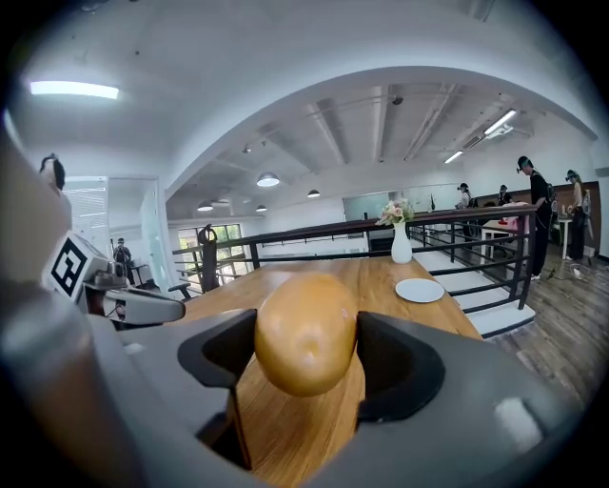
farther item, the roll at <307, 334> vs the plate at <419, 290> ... The plate.
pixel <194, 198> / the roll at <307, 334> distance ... 6.64 m.
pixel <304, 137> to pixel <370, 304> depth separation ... 3.34 m.
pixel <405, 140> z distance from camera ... 3.58 m.
